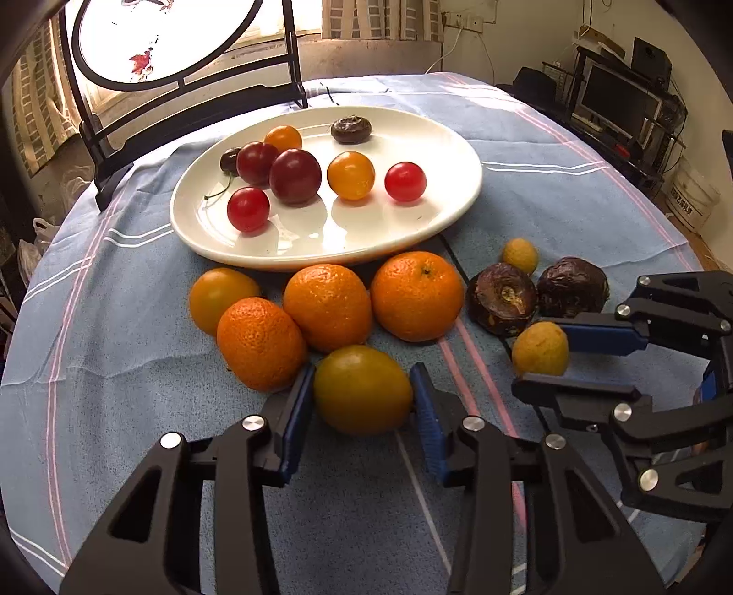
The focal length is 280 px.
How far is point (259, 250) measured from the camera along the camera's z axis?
0.568 feet

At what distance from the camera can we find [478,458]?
0.062 meters

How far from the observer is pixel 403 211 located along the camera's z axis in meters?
0.192

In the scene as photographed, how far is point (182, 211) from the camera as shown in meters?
0.175

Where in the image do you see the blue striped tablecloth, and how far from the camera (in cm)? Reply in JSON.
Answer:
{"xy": [138, 284], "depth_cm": 17.1}

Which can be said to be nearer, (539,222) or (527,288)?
(527,288)

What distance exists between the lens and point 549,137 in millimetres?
311

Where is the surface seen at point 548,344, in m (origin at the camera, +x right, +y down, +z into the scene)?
(0.074, 0.017, 0.094)

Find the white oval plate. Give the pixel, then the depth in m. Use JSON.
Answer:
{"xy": [458, 151], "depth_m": 0.210}

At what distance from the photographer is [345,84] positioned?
45.4cm

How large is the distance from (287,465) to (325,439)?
49 millimetres

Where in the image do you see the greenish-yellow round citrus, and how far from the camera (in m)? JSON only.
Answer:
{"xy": [363, 390], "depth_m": 0.097}

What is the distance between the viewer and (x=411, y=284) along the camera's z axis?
0.121 meters

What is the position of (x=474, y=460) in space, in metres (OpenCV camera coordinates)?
(0.031, 0.044, 0.064)

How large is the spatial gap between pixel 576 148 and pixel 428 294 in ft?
1.347

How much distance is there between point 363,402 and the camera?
0.096 m

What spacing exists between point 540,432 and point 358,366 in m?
0.099

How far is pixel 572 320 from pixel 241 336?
0.142 meters

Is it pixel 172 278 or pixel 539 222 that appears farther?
pixel 539 222

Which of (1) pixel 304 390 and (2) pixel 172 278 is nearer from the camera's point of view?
(1) pixel 304 390
